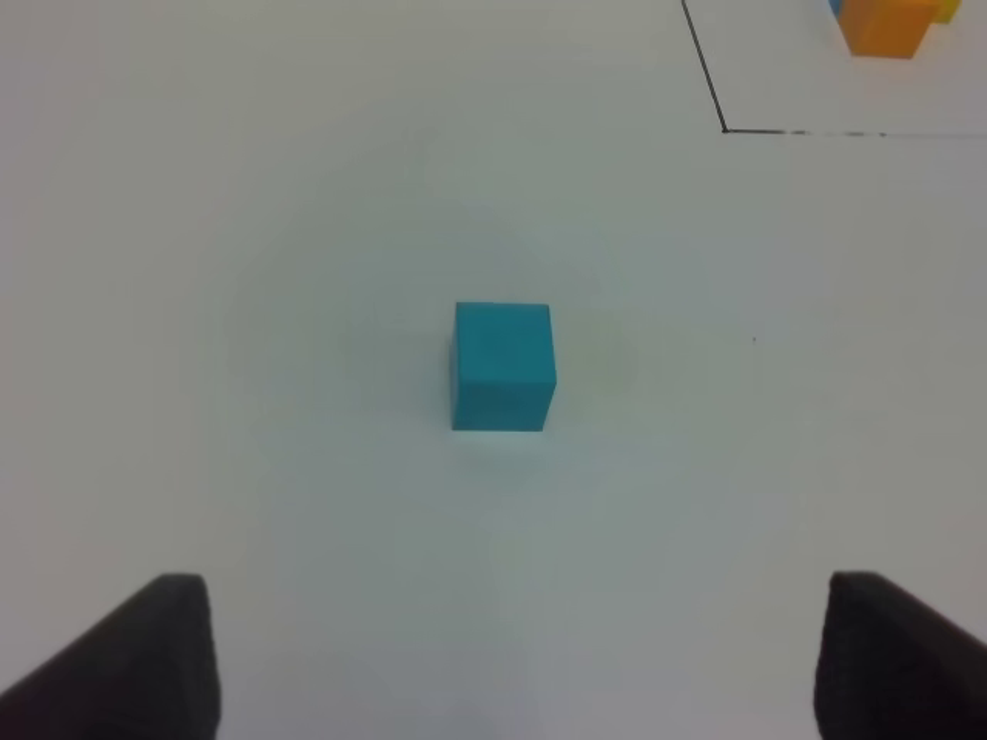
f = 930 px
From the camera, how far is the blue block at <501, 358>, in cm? 37.0 cm.
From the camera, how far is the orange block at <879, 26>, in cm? 55.5 cm.
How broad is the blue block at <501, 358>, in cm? 4.2 cm.
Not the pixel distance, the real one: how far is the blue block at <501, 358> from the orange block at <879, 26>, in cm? 35.0 cm.
